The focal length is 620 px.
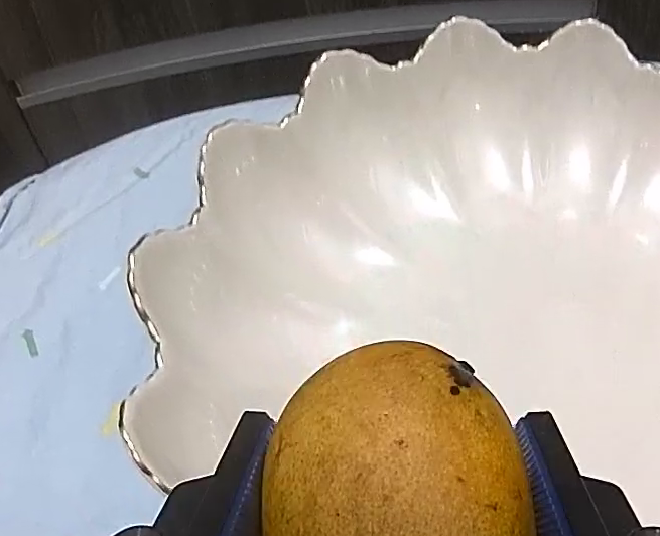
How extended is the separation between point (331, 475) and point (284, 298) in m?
0.149

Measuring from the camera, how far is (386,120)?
26.4 centimetres

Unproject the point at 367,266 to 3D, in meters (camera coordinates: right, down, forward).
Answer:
(0.015, -0.001, 0.258)

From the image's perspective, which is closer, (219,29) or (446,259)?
(446,259)

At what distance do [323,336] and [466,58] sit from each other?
0.455ft

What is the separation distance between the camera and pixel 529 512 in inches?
3.56

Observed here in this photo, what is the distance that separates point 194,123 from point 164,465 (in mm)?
241

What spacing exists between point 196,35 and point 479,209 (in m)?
0.373

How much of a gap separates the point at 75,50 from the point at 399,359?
0.546m

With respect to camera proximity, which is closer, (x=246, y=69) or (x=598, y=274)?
(x=598, y=274)

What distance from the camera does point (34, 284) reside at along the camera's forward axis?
286mm

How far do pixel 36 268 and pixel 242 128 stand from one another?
0.459 ft

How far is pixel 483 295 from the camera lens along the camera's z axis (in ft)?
0.807

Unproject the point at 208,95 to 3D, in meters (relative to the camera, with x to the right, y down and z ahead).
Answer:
(-0.119, -0.164, 0.572)

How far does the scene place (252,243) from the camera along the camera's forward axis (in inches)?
9.27

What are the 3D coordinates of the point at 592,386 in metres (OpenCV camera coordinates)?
(0.097, 0.044, 0.213)

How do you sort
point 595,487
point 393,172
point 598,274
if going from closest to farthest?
point 595,487 → point 598,274 → point 393,172

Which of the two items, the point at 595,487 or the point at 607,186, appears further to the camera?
the point at 607,186

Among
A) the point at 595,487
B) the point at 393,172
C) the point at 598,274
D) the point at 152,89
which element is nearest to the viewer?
the point at 595,487

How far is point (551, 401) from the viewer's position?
212 millimetres

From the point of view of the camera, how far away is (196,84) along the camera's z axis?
563 mm

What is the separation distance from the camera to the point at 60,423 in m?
0.235

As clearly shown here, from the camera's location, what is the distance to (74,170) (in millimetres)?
339
